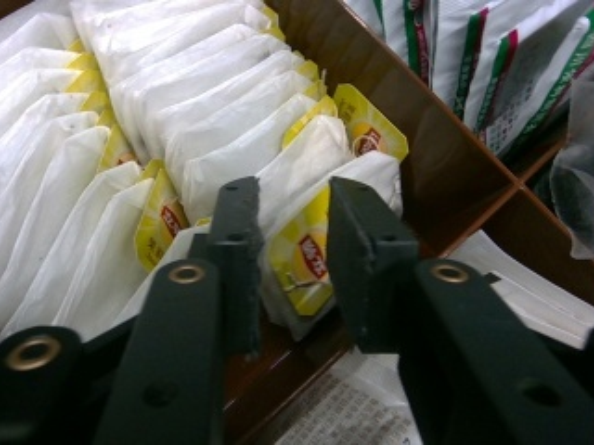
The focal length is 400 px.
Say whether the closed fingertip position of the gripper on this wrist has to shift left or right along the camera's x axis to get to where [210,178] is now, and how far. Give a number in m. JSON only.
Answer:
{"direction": "left", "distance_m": 0.024}

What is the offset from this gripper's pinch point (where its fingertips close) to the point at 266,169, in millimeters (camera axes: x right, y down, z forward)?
(-10, -17, 1)

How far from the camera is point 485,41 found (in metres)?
0.11

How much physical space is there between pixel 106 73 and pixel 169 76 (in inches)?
0.74

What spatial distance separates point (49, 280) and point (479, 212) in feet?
0.35

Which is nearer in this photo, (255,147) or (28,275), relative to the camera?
(28,275)

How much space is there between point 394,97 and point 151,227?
0.08 meters

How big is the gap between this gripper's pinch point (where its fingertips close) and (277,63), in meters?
0.05

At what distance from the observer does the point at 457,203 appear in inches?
4.82

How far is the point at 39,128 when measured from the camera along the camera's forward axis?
0.323ft

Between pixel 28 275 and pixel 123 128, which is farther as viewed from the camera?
pixel 123 128

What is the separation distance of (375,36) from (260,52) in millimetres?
34

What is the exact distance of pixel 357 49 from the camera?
12.2cm

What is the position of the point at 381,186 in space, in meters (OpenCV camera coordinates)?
(0.025, -0.011, 0.123)

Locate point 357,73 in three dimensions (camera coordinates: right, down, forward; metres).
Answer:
(0.019, -0.047, 0.127)

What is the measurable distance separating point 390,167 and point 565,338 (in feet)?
0.20

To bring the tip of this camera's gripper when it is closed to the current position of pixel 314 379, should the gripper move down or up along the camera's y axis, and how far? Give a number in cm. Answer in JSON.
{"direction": "down", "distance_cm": 3.0}

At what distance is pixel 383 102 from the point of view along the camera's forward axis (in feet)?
0.41

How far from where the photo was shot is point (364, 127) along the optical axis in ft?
0.44

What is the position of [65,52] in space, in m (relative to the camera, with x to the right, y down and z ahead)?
(-0.066, -0.048, 0.109)

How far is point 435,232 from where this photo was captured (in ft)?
0.40

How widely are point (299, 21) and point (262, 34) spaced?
0.01m

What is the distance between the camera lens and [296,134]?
0.12m

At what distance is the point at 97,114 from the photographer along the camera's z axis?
11.0 cm

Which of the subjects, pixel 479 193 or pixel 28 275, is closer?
pixel 28 275
